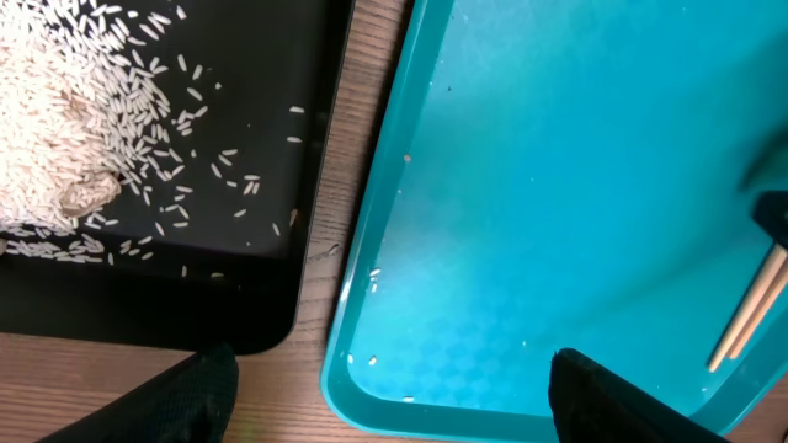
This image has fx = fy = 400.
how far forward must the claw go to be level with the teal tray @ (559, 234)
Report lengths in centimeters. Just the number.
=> 12.1
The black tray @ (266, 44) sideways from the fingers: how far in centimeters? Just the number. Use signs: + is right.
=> -5.2
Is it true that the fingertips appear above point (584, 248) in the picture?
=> no
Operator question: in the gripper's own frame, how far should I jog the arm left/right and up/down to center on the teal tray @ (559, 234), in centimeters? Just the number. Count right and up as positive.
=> (+9.0, -2.9)
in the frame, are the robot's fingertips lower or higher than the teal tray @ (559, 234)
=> lower
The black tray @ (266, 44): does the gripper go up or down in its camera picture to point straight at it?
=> up
